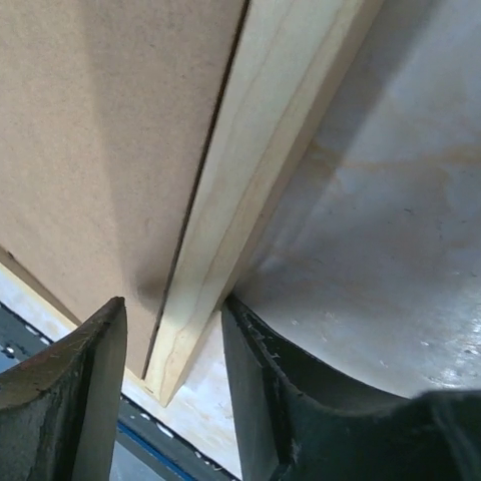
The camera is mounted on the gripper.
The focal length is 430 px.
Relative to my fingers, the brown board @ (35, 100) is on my left.
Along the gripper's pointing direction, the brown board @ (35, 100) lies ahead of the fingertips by 5 cm.
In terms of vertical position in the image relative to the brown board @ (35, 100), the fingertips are further down.
